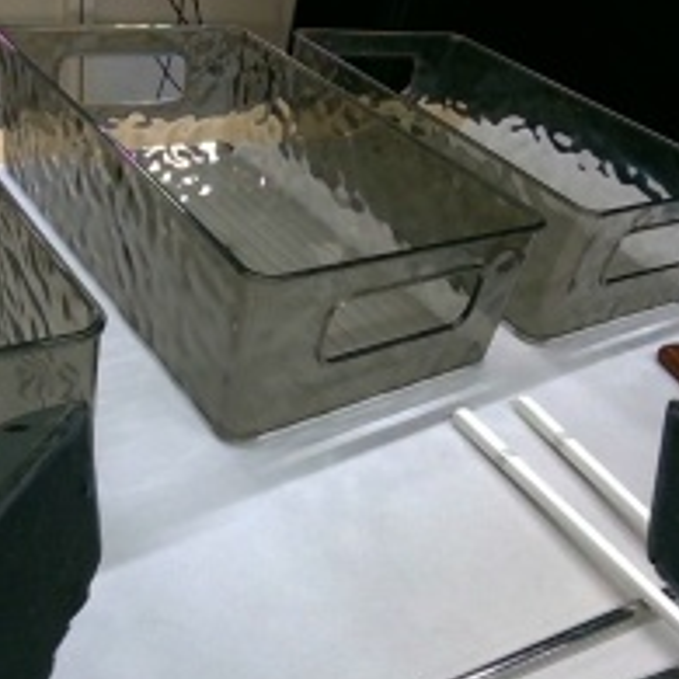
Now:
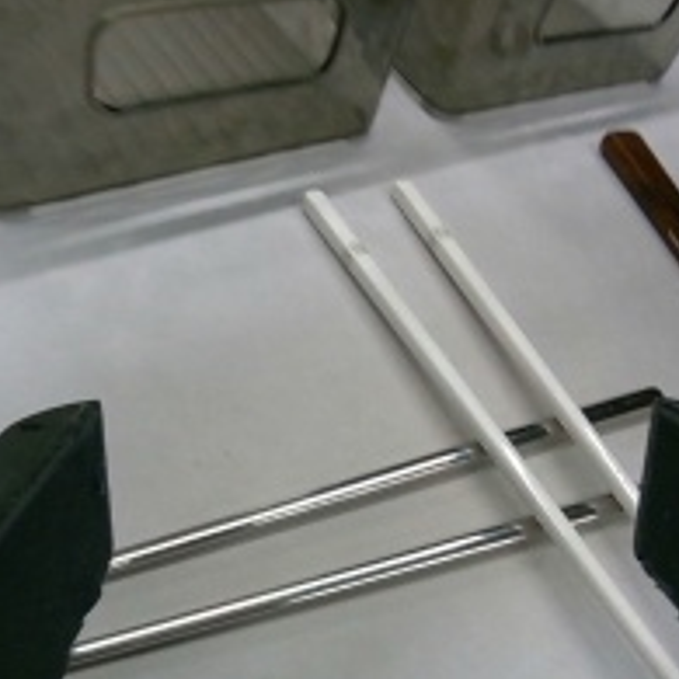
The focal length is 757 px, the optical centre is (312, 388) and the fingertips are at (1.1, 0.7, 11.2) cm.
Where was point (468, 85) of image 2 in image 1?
[551, 317]
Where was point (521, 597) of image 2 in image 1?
out of view
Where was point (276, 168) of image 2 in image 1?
[425, 392]
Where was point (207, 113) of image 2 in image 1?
[384, 356]
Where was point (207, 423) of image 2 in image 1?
[433, 597]
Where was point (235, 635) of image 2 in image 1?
out of view
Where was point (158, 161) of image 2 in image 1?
[346, 394]
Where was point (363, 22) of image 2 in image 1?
[491, 285]
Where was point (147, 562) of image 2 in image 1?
out of view
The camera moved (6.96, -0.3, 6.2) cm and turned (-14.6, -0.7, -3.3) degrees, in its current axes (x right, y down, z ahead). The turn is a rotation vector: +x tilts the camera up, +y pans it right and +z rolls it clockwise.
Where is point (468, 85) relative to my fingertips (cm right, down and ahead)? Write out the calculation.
In image 1: (551, 317)
Lens distortion: small
Without the rotation = (551, 317) rotated by (14.6, 0.7, 3.3) degrees = (585, 128)
Shift in x = 585 − 468 = 117 px
Pixels from centre = 585 − 312 = 273 px
Depth = (focal length × move right − pixels from centre × move ahead) / shift = (757 × 6.96 − 273 × 6.2) / 117 = (5268.72 − 1692.6) / 117 = 3576.12 / 117 = 30.6 cm
Right of the camera ≈ 6.3 cm
Down from the camera ≈ -12.4 cm
Offset = (right, down, depth) − fingertips = (6.3, -12.4, 30.6) − (1.1, 0.7, 11.2) = (5.2, -13.1, 19.4) cm
If I closed now, would that point be between the fingertips? no
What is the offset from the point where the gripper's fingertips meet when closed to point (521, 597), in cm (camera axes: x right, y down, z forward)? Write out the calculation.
In image 1: out of view, so can't triangulate
Depth by eye ≈ 19.1 cm
Right of the camera = (x − centre x) × depth / focal length = (521 − 312) × 19.1 / 757 = 5.3 cm
Down from the camera = (y − centre y) × depth / focal length = (597 − 388) × 19.1 / 757 = 5.3 cm
Offset = (right, down, depth) − fingertips = (5.3, 5.3, 19.1) − (1.1, 0.7, 11.2) = (4.2, 4.6, 7.9) cm
If I closed now, would that point be between the fingertips? no
